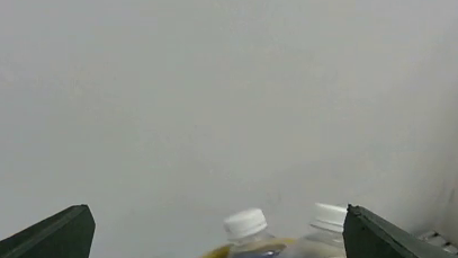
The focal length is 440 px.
Are the fingers to the left of the bottle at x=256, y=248? Answer: Yes
Should the robot shift its gripper right or left to make more space between the gripper and the wide white cap at x=243, y=223? Answer: Left
Is 2 inches of forward travel enough to carry the fingertips beyond the point where they line up with the bottle? Answer: No
